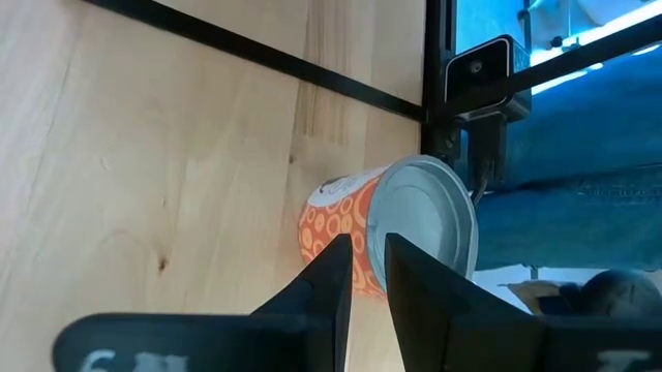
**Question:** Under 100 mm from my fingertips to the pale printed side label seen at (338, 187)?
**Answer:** Yes

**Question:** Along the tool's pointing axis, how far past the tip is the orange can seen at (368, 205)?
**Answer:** 0.7 in.

